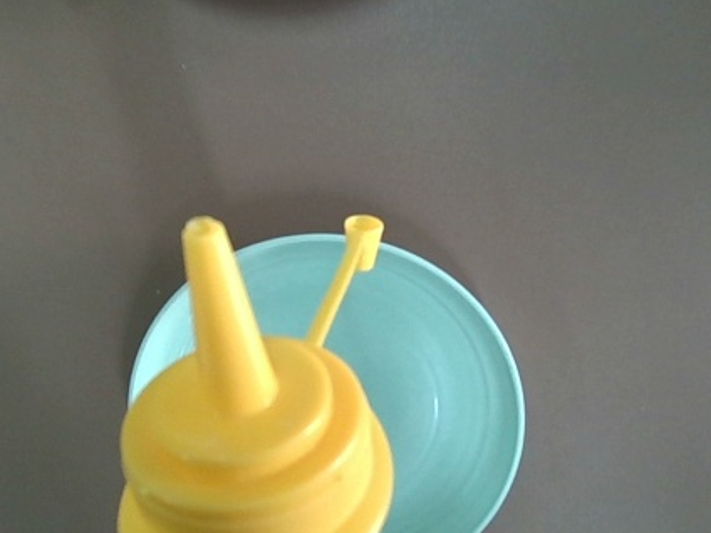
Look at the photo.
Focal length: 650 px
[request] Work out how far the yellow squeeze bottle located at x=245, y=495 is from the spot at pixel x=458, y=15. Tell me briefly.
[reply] 270 millimeters or so.
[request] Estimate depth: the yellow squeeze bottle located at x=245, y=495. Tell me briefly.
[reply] 86 millimeters from the camera.
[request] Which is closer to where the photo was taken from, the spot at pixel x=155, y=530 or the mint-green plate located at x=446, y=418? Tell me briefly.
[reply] Closer: the spot at pixel x=155, y=530
